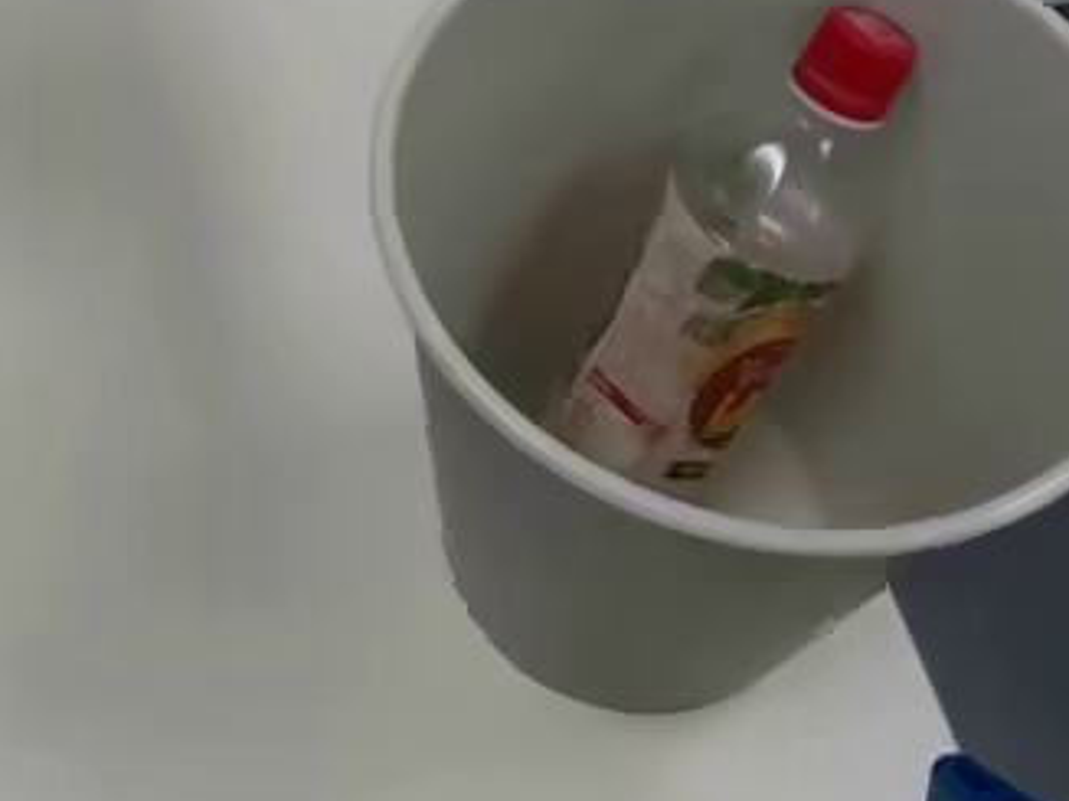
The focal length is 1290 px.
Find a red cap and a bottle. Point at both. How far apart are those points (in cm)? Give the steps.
Red cap: at (861, 67), depth ≈ 37.3 cm
Bottle: at (743, 246), depth ≈ 40.0 cm
Difference in the image plane ≈ 5.6 cm
Depth difference = 40.0 - 37.3 = 2.7 cm
Distance = √(difference in the image plane² + depth difference²) = √(5.6² + 2.7²) = 6.2 cm
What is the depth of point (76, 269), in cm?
57.8
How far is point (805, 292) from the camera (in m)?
0.405
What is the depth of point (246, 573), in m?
0.514
